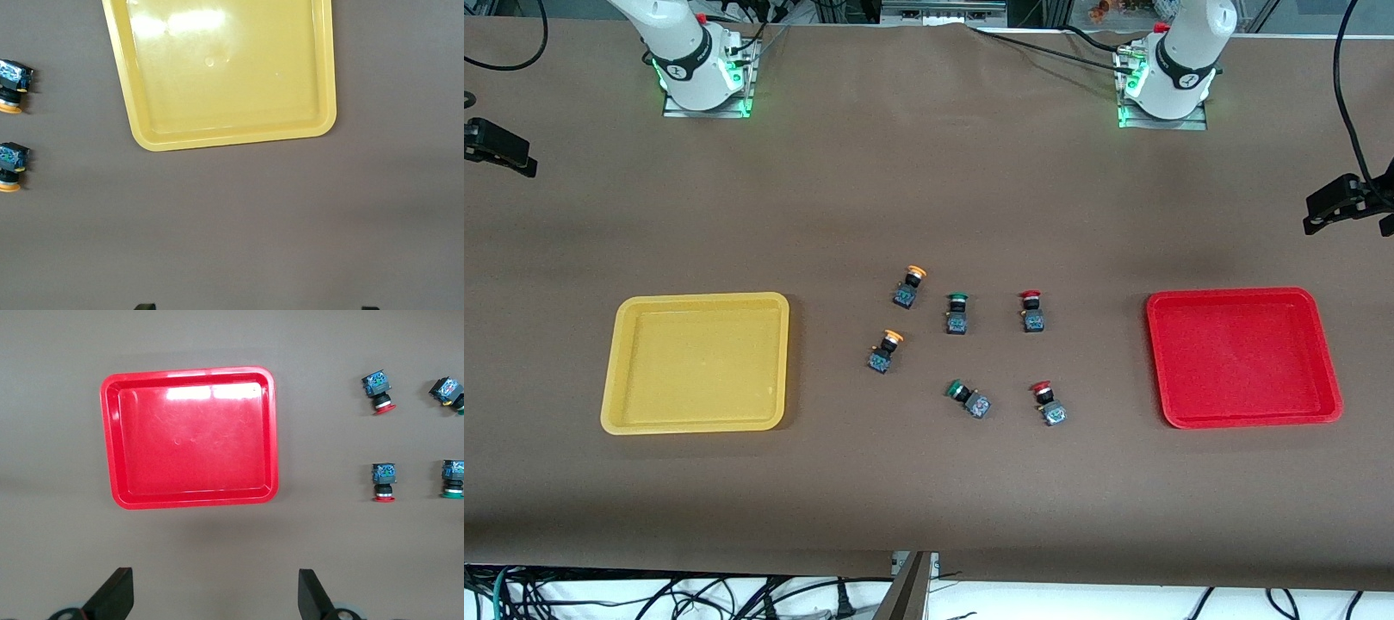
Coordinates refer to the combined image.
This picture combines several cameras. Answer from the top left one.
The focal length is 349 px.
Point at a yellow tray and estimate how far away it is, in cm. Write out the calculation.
Pixel: (219, 54)
Endpoints: (116, 62), (333, 52)
Size in pixels = √((333 - 116)² + (62 - 52)²) = 217 px
Real size ≈ 33.8 cm
Distance from the camera = focal length · real size / size in pixels = 349 · 33.8 / 217 = 54.4 cm
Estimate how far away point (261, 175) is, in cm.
61.5
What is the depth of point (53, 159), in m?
0.61
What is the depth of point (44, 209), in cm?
63.7
